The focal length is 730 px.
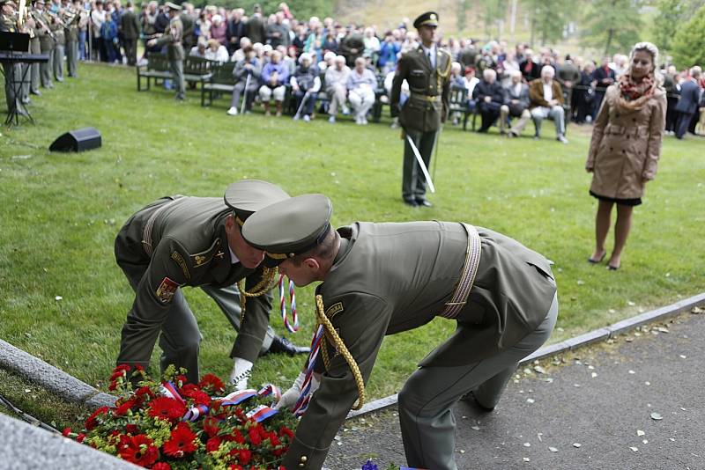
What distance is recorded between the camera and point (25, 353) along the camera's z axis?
4668mm

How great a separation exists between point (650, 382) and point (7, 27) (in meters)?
12.1

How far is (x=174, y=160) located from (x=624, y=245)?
654 centimetres

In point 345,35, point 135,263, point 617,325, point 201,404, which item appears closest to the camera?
point 201,404

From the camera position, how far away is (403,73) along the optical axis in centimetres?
1038

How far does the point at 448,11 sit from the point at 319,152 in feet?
159

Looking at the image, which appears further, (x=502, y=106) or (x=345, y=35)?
(x=345, y=35)

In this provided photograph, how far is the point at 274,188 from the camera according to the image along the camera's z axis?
3.80 meters

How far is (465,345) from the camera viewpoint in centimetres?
348

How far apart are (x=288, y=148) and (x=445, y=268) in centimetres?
1019

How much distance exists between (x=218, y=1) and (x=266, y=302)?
37752 millimetres

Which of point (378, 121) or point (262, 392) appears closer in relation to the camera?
point (262, 392)

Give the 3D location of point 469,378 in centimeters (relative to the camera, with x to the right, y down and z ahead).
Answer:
(57, 69, 354)

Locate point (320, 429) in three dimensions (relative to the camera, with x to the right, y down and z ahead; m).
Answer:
(-0.13, 0.80, 3.01)

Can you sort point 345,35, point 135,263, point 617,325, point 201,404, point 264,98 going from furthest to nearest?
point 345,35 > point 264,98 > point 617,325 > point 135,263 > point 201,404

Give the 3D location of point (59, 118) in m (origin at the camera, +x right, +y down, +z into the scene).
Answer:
(-5.33, -2.12, 13.30)

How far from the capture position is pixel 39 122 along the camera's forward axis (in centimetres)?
1274

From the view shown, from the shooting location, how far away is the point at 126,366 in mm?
3543

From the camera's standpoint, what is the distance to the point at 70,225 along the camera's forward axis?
7.59 meters

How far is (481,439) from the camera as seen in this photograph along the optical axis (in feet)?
14.9

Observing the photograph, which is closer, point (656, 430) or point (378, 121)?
point (656, 430)

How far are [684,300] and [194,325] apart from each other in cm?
481

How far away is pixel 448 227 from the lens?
3447 millimetres
